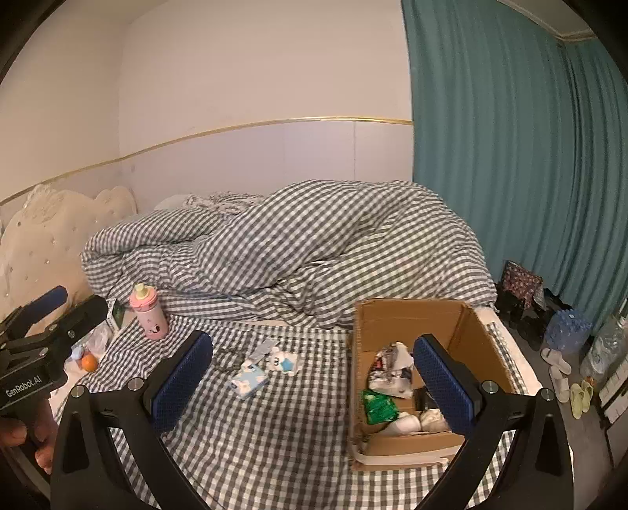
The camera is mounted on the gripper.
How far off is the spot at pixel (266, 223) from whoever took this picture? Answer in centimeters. 53.8 centimeters.
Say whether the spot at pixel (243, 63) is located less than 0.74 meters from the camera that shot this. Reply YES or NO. NO.
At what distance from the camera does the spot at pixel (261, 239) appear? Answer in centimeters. 54.1 centimeters.
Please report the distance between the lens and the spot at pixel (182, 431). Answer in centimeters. 31.8 centimeters.
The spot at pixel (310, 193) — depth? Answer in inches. 22.1 inches.
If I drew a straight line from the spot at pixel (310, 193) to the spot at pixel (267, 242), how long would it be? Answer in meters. 0.154 meters.
